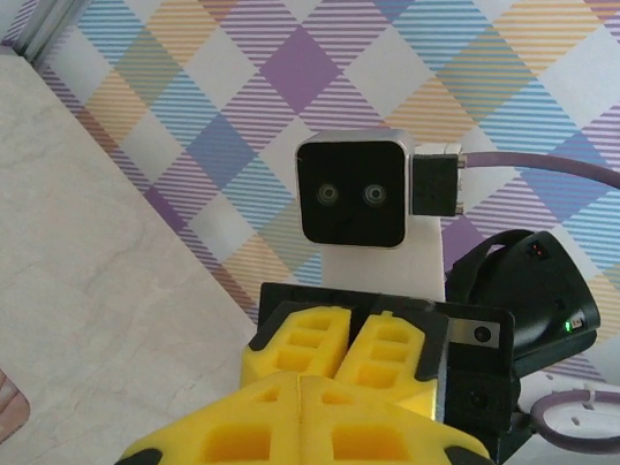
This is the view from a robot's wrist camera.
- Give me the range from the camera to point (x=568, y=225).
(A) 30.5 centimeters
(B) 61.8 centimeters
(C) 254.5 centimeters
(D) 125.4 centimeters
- B
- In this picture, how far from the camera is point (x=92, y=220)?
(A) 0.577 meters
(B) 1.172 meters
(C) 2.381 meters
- A
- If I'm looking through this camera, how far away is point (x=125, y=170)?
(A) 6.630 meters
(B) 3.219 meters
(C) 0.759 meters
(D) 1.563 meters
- C
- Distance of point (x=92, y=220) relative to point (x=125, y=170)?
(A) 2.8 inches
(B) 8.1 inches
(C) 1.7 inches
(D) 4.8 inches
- B
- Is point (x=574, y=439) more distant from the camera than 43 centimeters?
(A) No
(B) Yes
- A
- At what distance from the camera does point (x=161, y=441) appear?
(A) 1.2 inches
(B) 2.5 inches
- B
